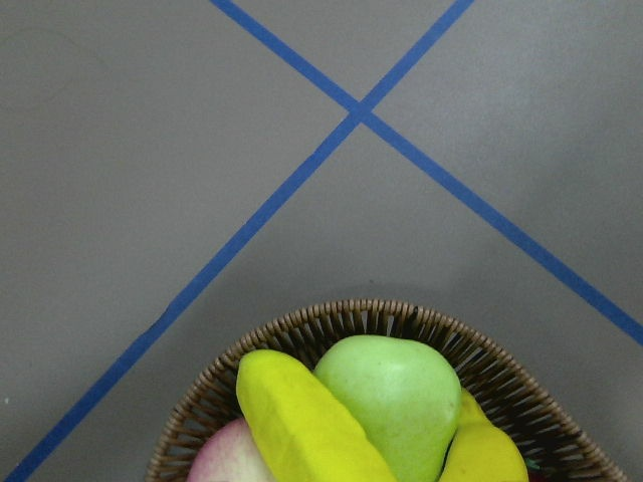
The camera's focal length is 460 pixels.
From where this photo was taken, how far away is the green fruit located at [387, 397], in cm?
21.1 cm.

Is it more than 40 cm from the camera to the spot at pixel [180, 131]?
Nope.

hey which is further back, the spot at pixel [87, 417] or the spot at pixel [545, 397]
The spot at pixel [87, 417].

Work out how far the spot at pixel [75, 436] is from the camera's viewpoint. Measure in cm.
28.5 cm.

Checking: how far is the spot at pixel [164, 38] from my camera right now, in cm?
32.6 cm.

